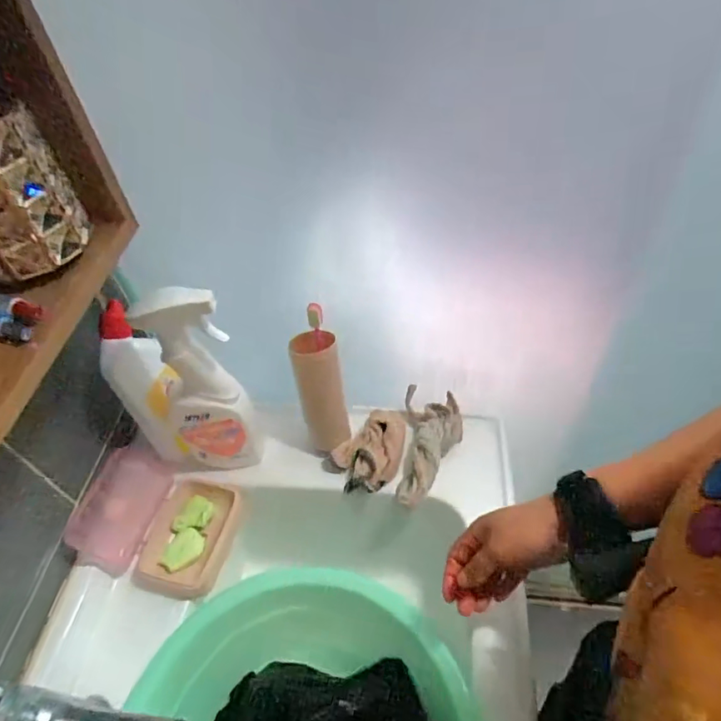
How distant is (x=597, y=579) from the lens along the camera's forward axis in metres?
0.41

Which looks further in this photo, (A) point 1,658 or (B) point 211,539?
(B) point 211,539

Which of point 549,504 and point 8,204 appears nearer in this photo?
point 8,204

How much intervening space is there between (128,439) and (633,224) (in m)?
0.65

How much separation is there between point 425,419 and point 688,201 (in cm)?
38.0

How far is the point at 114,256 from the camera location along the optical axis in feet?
1.44

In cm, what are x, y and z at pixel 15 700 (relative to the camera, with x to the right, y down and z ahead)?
(-27.5, 27.1, 40.6)

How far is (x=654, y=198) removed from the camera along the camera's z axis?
537 mm

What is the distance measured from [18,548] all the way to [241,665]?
0.28 m

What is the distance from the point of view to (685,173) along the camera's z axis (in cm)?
51.2

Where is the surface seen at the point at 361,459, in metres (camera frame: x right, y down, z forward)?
(0.002, 0.120, 0.617)

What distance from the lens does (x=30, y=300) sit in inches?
15.04

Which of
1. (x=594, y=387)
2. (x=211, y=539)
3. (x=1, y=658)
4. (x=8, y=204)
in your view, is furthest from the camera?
(x=594, y=387)

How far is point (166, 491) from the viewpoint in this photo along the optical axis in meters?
0.65

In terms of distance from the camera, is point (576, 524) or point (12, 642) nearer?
point (576, 524)

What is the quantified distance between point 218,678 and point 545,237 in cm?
63.0

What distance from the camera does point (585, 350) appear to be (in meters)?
0.66

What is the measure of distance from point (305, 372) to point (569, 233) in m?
0.34

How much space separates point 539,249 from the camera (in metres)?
0.60

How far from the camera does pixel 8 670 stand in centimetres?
45.5

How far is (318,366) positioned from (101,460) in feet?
0.93

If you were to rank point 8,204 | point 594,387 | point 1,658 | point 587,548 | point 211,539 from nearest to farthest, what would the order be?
point 8,204
point 587,548
point 1,658
point 211,539
point 594,387

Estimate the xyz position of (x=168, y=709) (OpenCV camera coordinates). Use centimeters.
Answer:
(-20.3, 37.0, 54.0)
